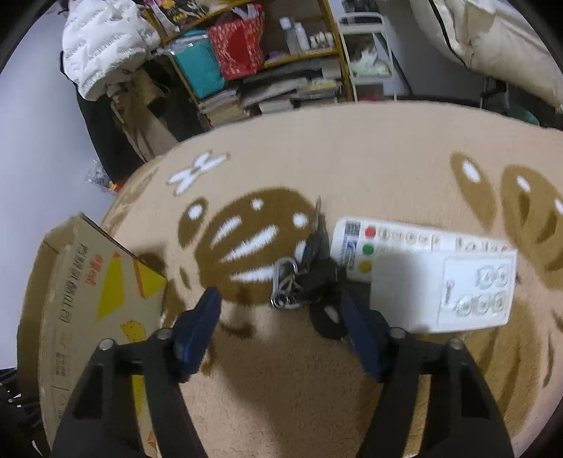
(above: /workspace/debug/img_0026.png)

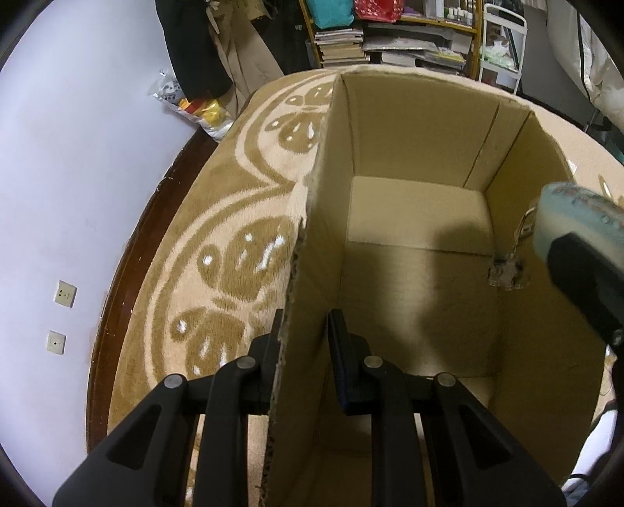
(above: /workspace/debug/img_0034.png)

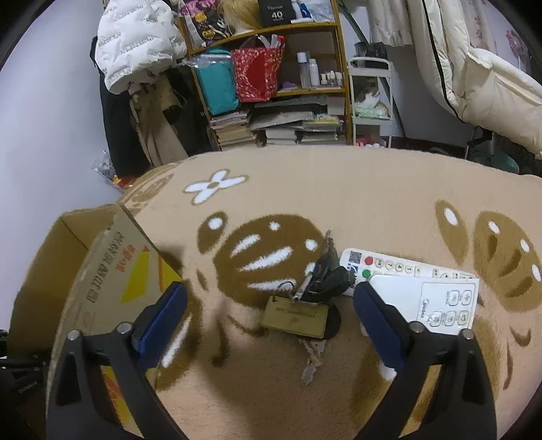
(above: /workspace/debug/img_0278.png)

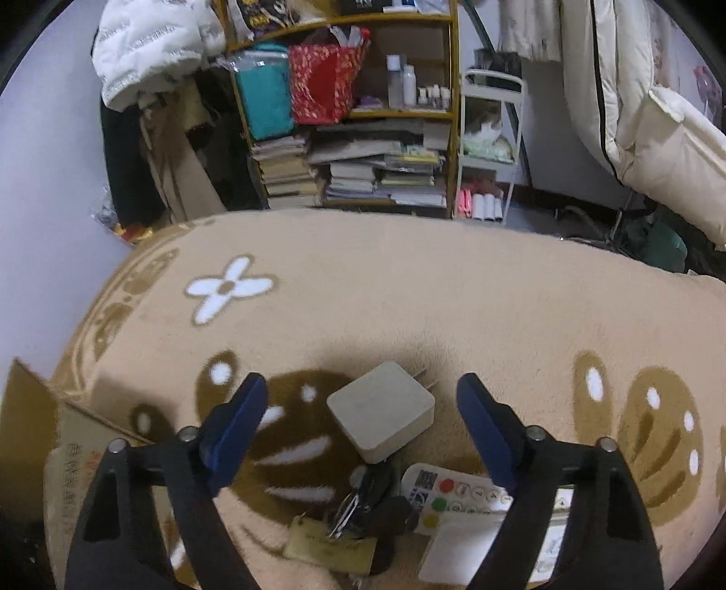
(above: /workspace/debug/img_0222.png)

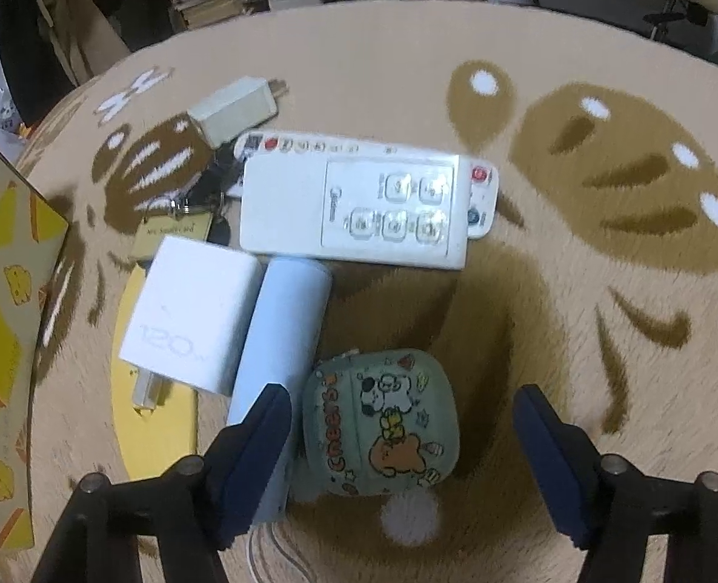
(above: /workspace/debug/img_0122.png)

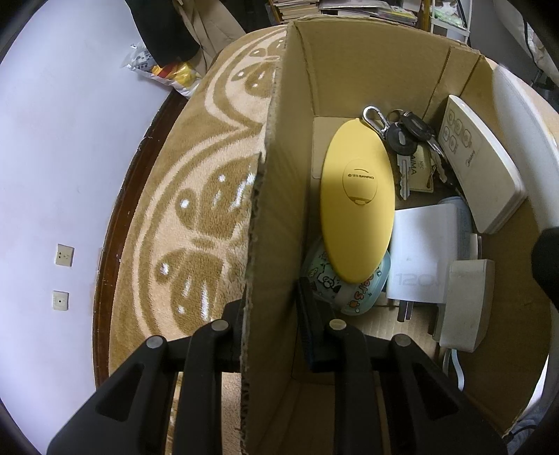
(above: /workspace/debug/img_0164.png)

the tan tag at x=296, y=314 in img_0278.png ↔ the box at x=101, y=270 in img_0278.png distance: 14.5 centimeters.
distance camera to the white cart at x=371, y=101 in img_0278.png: 74.9 centimeters.
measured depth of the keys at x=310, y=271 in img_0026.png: 13.5 centimeters.
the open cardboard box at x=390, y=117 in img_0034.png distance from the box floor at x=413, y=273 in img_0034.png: 11.6 centimeters.
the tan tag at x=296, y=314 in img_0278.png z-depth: 15.1 centimeters.
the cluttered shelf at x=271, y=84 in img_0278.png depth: 73.1 centimeters.
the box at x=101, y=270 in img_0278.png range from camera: 10.1 centimeters.
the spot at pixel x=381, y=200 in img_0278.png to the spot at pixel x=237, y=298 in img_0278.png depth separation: 5.0 centimeters.
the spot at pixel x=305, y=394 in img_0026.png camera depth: 10.6 centimeters.
